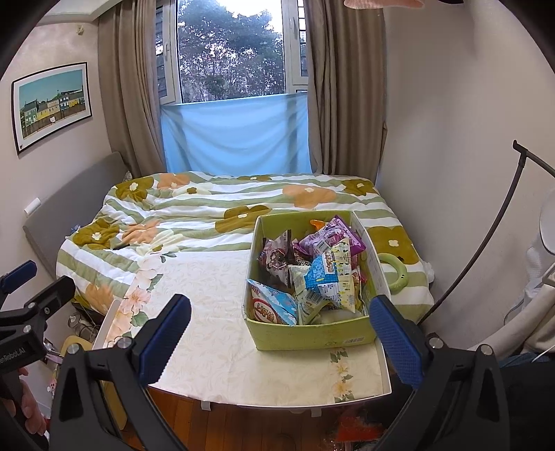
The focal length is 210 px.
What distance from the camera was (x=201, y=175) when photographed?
156.2 cm

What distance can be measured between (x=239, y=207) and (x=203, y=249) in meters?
0.342

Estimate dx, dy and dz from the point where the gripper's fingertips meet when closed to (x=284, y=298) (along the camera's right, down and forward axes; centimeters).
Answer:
(1.2, 7.7, 24.2)

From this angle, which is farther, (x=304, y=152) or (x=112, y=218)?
(x=304, y=152)

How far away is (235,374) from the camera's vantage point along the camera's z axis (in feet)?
1.152

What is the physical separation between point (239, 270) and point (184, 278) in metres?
0.168

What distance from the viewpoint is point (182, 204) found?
1.228m

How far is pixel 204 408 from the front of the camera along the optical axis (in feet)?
2.544

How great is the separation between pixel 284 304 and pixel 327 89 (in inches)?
56.68

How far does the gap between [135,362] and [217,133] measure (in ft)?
6.043

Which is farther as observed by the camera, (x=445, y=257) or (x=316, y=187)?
(x=316, y=187)

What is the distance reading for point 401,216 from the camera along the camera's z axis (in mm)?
1241

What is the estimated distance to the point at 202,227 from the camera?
1.079 meters

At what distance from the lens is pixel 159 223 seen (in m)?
1.142

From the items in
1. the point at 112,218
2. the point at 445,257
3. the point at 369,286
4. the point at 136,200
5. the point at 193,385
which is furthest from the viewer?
the point at 136,200

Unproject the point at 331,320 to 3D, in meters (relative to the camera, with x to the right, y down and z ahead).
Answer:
(0.089, 0.141, 0.327)

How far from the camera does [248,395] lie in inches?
12.37

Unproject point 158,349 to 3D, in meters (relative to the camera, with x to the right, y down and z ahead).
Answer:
(-0.052, 0.049, 0.072)

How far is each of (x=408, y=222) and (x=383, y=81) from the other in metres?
1.052

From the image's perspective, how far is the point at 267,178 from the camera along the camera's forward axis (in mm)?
1508

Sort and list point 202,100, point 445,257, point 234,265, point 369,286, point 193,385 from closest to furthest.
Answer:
point 193,385, point 369,286, point 234,265, point 445,257, point 202,100

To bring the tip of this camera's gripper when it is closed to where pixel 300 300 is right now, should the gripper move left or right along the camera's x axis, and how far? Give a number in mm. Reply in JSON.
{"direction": "right", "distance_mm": 36}

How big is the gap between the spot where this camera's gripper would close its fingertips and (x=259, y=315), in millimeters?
245

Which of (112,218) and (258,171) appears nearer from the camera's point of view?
(112,218)

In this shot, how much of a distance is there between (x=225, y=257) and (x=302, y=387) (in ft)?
1.440

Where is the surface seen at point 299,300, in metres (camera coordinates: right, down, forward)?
(0.035, 0.104, 0.331)

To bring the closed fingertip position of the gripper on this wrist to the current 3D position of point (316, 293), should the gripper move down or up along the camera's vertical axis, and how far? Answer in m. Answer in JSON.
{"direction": "down", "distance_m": 0.051}
